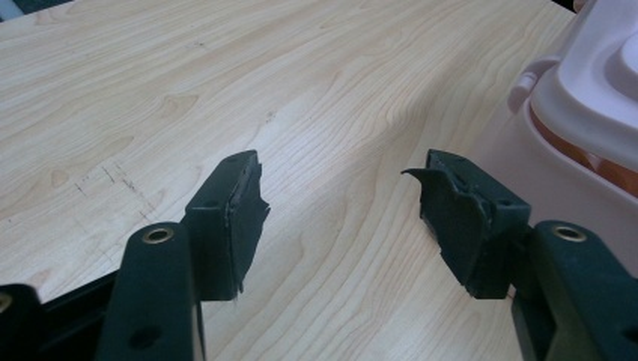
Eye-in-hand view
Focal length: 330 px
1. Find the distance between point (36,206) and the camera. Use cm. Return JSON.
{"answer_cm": 22.3}
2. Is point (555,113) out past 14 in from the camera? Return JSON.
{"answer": false}
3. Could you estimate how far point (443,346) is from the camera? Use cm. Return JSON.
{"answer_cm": 22.1}
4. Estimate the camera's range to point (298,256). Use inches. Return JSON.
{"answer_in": 9.3}
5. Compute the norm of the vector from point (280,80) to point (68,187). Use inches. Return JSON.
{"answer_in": 7.8}
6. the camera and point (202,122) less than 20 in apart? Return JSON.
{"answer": true}
